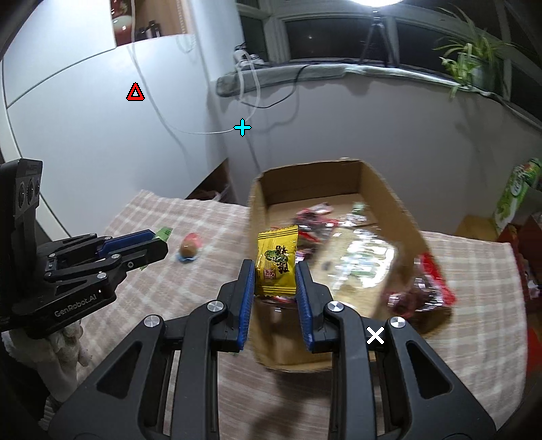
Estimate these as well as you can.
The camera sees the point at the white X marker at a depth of 6.2 centimeters.
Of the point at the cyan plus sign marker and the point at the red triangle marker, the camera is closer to the point at the red triangle marker.
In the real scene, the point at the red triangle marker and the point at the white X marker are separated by 61.0 centimeters, point to point.
